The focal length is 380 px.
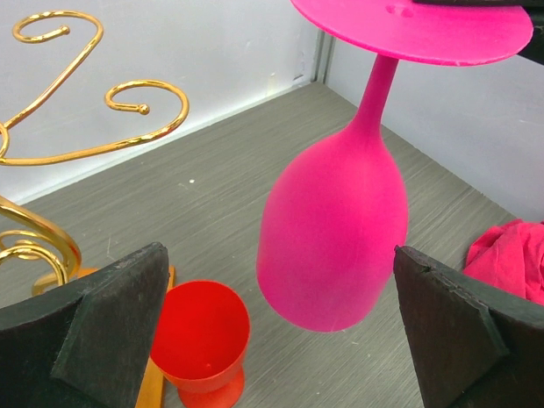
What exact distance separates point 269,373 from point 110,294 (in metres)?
0.385

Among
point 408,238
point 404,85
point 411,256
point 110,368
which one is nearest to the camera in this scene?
point 110,368

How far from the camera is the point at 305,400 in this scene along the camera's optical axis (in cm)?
42.4

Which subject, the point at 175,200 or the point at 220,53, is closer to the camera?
the point at 175,200

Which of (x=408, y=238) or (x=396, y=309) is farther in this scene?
(x=408, y=238)

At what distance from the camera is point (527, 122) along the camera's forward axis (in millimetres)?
579

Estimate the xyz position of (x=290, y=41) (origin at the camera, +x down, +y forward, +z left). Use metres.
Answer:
(-0.329, 0.770, -0.039)

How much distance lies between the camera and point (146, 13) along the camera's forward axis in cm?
55.3

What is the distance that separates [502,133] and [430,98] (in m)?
0.142

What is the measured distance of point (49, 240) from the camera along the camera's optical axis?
0.853ft

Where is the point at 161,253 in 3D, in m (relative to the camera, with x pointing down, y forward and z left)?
(0.019, 0.145, 0.041)

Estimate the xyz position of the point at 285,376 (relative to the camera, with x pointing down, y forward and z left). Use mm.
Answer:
(202, 440, -17)

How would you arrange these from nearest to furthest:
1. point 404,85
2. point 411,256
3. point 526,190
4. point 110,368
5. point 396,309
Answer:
point 110,368 → point 411,256 → point 396,309 → point 526,190 → point 404,85

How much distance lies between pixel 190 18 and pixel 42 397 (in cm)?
62.6

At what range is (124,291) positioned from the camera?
0.110 metres

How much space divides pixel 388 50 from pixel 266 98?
0.727 meters

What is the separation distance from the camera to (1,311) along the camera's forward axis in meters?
0.085

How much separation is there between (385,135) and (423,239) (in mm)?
252

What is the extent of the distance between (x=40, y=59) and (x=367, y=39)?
1.755 ft

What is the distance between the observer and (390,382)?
0.441 m

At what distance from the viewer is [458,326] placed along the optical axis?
0.092 metres

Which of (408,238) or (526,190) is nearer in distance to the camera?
(408,238)

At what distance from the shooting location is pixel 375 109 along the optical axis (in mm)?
146
